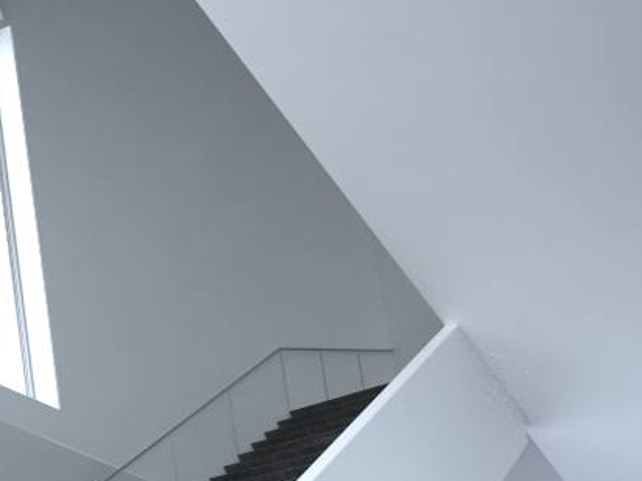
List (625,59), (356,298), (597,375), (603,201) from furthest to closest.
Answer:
1. (356,298)
2. (597,375)
3. (603,201)
4. (625,59)

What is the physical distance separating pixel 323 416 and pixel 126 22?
23.7ft

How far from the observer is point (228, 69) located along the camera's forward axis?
24.6m

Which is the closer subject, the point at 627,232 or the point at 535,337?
the point at 627,232

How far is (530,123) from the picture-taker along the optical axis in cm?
1279

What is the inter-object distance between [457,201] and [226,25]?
3.01 m

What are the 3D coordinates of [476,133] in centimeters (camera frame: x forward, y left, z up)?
(1339, -146, 101)

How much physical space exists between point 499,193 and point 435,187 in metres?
0.83

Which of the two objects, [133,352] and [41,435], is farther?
[133,352]

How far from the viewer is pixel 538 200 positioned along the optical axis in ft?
45.3

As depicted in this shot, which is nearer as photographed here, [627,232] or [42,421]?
[627,232]

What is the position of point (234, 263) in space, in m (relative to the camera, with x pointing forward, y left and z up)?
(23.39, 1.47, -0.40)

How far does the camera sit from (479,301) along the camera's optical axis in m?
16.4

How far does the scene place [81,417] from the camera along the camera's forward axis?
19.8 m

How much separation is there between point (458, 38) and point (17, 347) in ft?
33.0

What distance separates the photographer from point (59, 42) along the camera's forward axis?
21.4 metres

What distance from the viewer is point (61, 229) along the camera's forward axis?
67.0 ft

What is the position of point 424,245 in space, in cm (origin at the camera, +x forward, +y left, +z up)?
(1590, -117, -6)

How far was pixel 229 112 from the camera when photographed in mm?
24361

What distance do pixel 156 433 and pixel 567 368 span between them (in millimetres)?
7043

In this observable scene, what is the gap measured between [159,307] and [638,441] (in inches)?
312

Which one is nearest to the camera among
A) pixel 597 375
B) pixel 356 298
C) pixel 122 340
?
pixel 597 375

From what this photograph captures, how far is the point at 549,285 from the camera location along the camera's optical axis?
1515 centimetres
